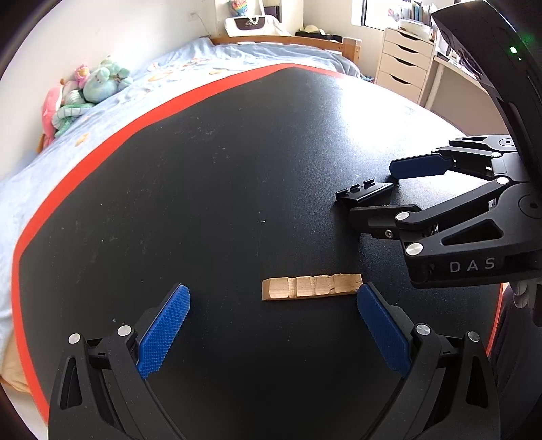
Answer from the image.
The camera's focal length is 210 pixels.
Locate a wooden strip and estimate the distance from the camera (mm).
(310, 287), 113 mm
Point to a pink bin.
The camera can't see the pink bin from here.
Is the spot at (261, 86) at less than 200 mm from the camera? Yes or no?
No
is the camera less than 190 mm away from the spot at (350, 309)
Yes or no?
Yes
